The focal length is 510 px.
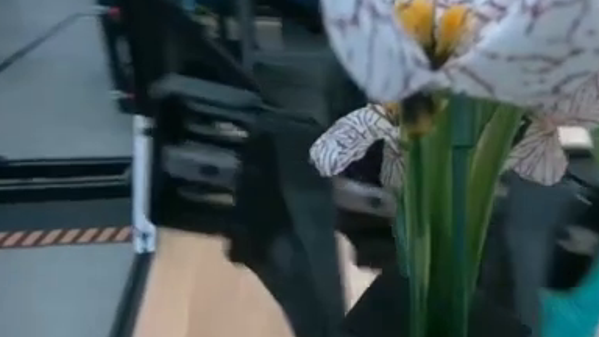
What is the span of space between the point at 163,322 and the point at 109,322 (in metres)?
0.05

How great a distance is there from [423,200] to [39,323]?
49.1 centimetres

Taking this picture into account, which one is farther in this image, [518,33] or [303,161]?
[303,161]

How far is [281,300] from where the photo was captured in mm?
151

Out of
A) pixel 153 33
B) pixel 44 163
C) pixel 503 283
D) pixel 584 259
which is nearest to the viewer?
pixel 503 283

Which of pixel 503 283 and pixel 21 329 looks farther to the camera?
pixel 21 329

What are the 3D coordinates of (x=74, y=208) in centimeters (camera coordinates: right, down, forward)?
(-26.5, 4.9, 64.0)

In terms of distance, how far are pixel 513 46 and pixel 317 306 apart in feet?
0.28

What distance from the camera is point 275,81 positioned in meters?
3.28

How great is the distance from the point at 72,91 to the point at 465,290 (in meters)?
3.44

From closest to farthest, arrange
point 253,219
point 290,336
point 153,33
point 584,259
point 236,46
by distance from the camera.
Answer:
point 253,219
point 584,259
point 290,336
point 153,33
point 236,46

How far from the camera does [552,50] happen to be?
59 mm

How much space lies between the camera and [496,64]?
60mm

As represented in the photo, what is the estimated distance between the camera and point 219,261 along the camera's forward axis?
0.54m

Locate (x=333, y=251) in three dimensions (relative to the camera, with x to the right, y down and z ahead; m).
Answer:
(0.010, 0.023, 0.138)

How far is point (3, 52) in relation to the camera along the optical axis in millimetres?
3709

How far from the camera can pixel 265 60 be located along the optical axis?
2843 mm

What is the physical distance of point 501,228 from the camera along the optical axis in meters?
0.16

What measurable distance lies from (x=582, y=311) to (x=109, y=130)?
8.664 ft

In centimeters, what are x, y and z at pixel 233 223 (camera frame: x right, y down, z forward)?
(-2.2, 1.9, 17.7)

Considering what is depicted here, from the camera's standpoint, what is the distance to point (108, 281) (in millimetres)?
521

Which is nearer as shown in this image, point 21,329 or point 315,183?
point 315,183

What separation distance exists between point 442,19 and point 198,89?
12.0cm
